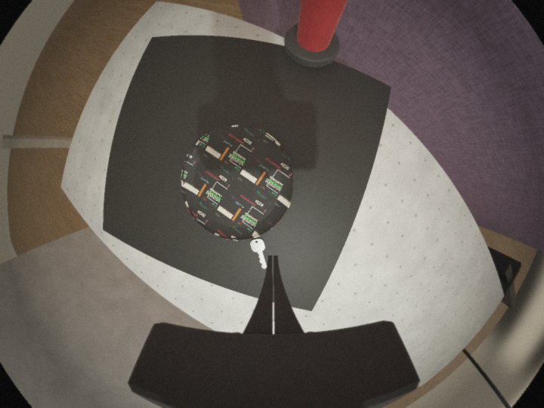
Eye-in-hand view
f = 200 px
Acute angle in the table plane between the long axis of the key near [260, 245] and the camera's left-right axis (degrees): 76
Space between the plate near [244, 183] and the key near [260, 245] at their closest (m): 0.010
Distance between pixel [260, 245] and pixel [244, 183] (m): 0.101
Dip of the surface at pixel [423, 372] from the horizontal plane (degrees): 0
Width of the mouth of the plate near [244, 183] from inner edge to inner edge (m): 0.171
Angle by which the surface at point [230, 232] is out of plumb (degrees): 65
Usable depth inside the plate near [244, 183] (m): 0.010
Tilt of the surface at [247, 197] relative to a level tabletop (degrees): 0
